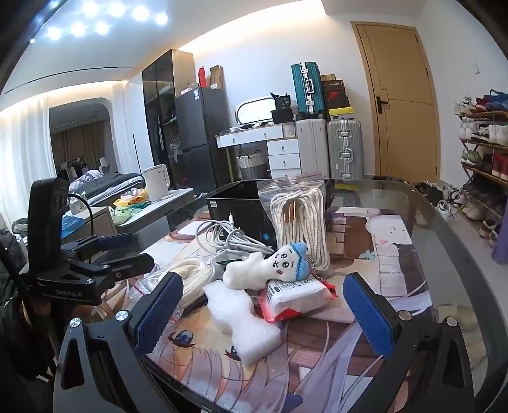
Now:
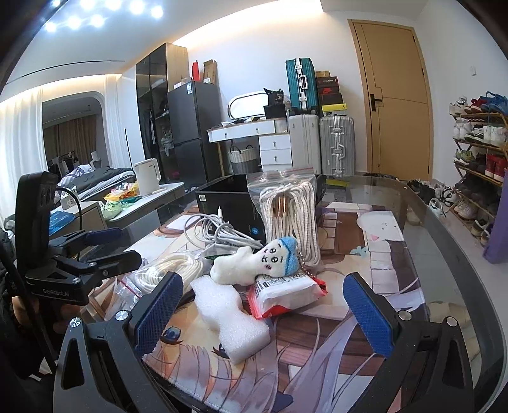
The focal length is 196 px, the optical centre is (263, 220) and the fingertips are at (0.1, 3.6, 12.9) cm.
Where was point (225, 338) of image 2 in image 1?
[238, 341]
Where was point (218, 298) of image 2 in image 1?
[230, 303]
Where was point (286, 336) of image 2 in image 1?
[296, 339]
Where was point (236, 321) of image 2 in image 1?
[248, 324]
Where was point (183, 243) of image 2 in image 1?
[195, 249]
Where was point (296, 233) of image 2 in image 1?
[306, 239]
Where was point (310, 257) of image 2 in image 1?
[319, 261]
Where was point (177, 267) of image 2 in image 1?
[190, 272]
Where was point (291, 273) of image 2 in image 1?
[302, 278]
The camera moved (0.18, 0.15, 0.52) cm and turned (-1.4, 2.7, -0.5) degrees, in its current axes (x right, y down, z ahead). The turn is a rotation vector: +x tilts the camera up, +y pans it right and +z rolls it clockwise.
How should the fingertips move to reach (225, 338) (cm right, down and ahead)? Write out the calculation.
Same point in image 1: (238, 341)
Lens distortion: too large to triangulate
Depth by eye ≈ 12.3 cm
Right of the camera ≈ -2.8 cm
Down from the camera ≈ 8.7 cm
Offset = (right, down, depth) − fingertips = (-2.8, 8.7, 12.3) − (0.1, 3.6, 12.9) = (-2.9, 5.1, -0.6) cm
If I closed now, would that point be between the fingertips? no
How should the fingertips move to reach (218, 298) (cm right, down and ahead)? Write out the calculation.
Same point in image 1: (230, 303)
Lens distortion: small
Corrected for the turn = (230, 303) rotated by (1.4, -2.7, 0.5) degrees = (220, 298)
Disparity in x = 220 − 218 = 2 px, too small to triangulate
Depth by eye ≈ 16.1 cm
Right of the camera ≈ -4.0 cm
Down from the camera ≈ 7.0 cm
Offset = (right, down, depth) − fingertips = (-4.0, 7.0, 16.1) − (0.1, 3.6, 12.9) = (-4.1, 3.4, 3.2) cm
If I closed now, would that point be between the fingertips? no
